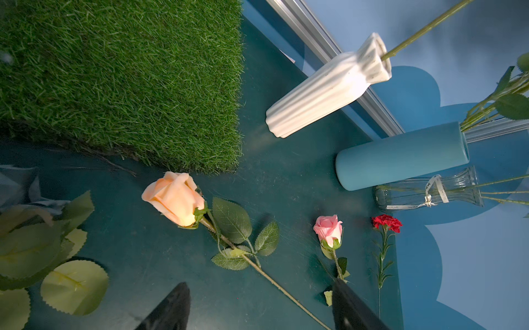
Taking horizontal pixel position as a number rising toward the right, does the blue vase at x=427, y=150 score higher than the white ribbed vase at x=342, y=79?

yes

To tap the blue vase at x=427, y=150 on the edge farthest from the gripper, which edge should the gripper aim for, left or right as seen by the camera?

right

